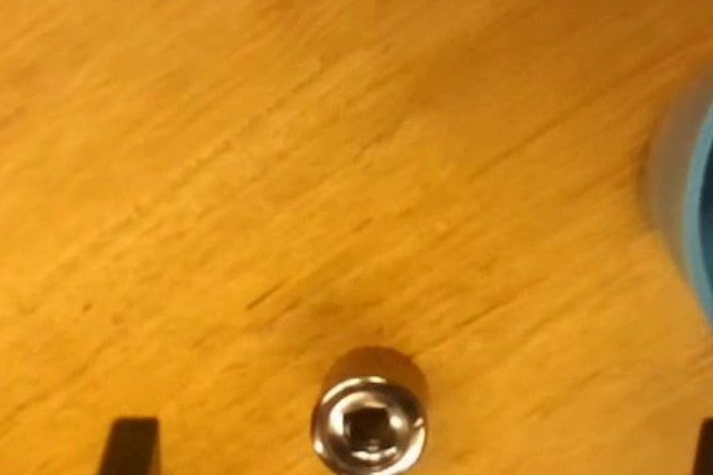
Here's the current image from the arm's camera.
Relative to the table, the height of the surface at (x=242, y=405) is 0.0 cm.
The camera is 24.9 cm above the table.
